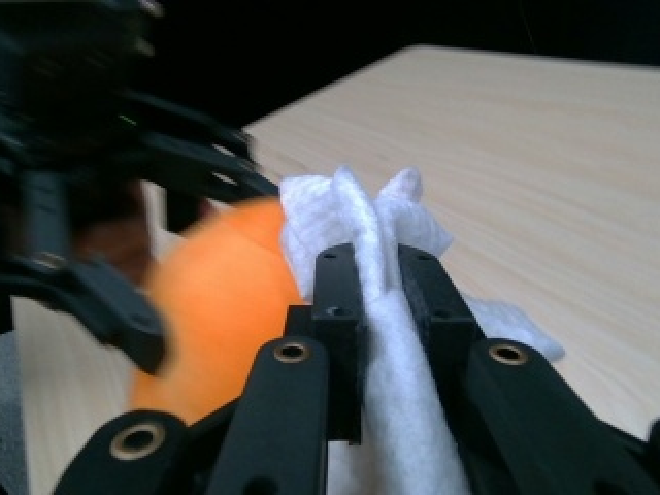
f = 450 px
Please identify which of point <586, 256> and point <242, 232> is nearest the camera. point <242, 232>
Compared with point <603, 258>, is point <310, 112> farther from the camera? yes
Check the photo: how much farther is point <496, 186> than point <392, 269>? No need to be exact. approximately 25 cm
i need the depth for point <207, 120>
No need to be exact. approximately 20 cm
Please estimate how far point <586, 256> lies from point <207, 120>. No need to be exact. approximately 23 cm
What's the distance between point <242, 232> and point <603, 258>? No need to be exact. approximately 23 cm
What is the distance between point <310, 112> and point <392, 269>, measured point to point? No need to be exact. approximately 51 cm
